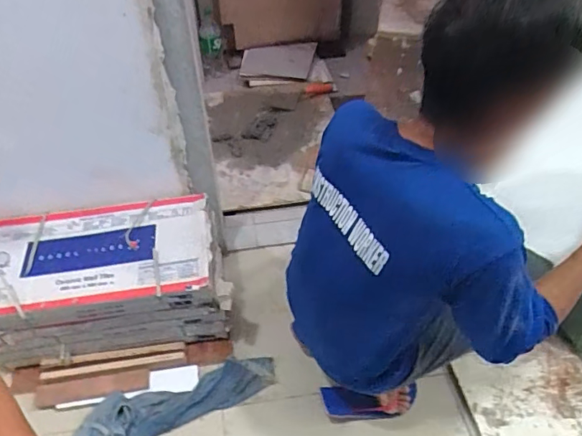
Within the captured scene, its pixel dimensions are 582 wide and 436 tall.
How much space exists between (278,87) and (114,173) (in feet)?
3.002

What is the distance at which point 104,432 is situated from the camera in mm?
1169

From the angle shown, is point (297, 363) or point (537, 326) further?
point (297, 363)

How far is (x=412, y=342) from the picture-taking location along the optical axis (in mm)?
939

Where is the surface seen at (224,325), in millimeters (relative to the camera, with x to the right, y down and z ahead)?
(-179, 291, 1315)

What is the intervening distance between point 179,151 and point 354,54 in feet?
3.246

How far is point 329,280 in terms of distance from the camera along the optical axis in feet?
3.085

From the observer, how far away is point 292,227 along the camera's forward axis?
1.595 meters

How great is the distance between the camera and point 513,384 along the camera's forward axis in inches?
50.30

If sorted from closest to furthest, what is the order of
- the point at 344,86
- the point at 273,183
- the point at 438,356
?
the point at 438,356 < the point at 273,183 < the point at 344,86

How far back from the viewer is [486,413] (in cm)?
123.6

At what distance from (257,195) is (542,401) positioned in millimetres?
1006

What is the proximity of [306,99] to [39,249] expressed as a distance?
3.700ft

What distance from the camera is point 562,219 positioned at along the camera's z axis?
134.6 cm

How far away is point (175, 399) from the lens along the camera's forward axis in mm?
1266

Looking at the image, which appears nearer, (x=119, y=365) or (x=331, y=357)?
(x=331, y=357)

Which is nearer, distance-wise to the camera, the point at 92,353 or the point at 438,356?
the point at 438,356

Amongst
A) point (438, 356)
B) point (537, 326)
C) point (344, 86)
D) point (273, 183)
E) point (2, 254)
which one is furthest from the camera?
point (344, 86)

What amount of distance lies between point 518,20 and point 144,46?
0.721 m

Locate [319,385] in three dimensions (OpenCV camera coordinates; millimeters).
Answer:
(74, 438, 1291)

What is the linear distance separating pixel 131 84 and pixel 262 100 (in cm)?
90.6

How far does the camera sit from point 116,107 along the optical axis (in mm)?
1173

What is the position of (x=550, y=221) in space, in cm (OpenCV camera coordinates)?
(68.3, 1.0, 134.6)
